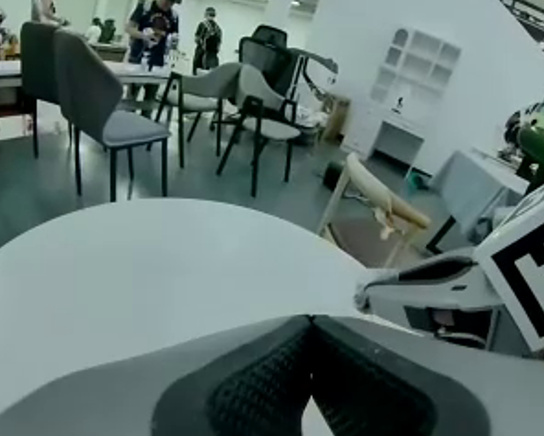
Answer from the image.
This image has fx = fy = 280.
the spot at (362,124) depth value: 12 ft
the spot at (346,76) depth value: 13 ft
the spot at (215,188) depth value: 6 ft
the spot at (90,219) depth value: 1 ft
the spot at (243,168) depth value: 8 ft
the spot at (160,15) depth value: 8 ft
